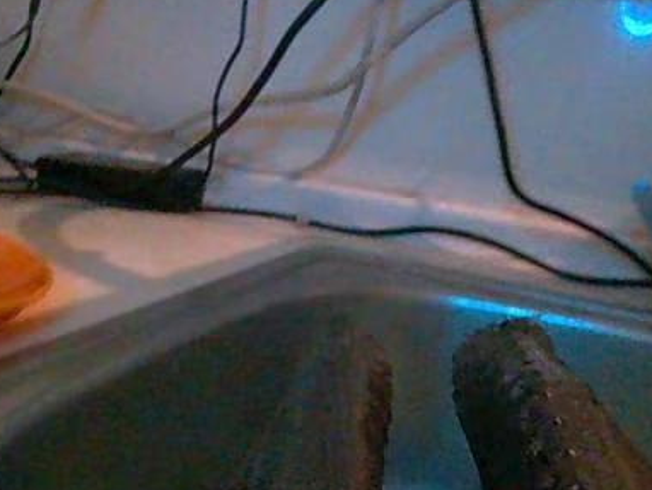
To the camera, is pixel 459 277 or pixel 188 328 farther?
pixel 459 277

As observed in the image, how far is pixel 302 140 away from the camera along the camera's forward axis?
57.2 cm

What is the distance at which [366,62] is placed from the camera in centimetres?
52.0

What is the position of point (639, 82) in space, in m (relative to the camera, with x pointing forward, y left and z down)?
(0.445, -0.207, -0.107)

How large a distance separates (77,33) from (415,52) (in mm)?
321

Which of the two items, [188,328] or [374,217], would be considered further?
[374,217]

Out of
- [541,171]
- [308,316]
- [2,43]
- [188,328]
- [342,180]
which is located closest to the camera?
[188,328]

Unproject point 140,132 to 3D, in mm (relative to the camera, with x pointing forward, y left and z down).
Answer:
(626, 161, -98)

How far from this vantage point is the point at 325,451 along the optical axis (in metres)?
0.066

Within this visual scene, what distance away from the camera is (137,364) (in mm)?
306

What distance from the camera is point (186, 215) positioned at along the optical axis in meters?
0.575

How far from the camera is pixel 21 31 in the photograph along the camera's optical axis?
678 millimetres

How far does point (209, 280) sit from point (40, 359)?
0.457ft

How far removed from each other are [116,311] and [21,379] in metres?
0.085

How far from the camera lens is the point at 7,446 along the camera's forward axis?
23.6 cm

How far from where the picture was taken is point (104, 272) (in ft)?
1.375

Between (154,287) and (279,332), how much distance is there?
0.075m

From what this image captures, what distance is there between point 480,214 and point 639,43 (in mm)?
157

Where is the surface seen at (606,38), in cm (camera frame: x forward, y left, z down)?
(44.9, -18.6, -13.7)

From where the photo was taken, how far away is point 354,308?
0.437m

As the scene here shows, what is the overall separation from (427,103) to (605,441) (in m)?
0.470

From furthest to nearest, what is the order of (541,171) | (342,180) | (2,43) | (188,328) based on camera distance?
(2,43)
(342,180)
(541,171)
(188,328)

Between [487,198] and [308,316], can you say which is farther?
[487,198]
